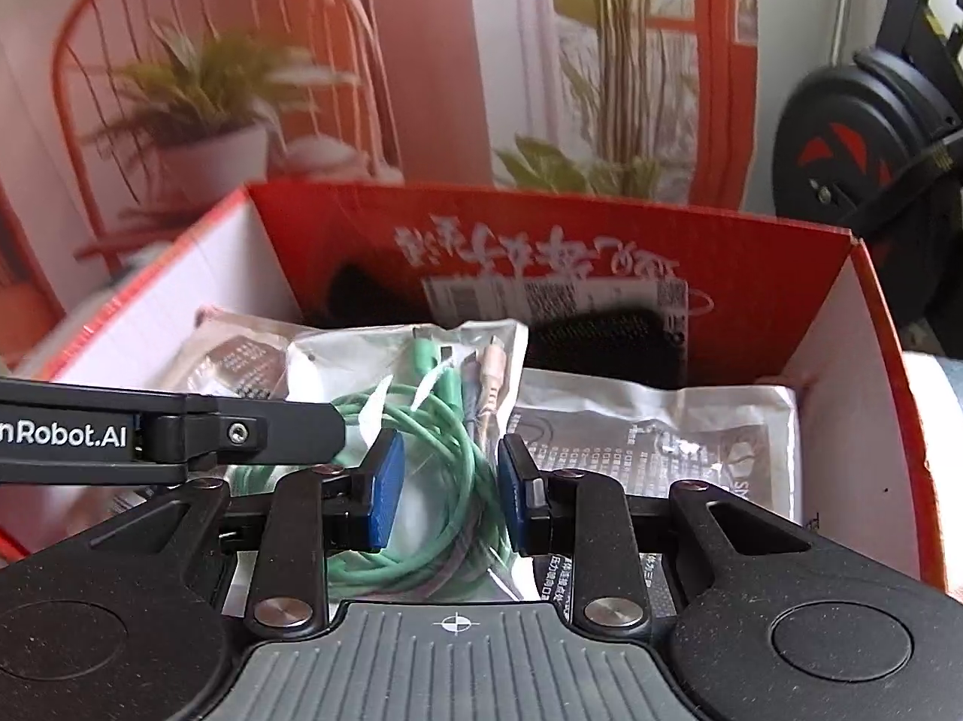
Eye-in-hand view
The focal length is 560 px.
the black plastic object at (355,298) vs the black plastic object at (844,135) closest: The black plastic object at (355,298).
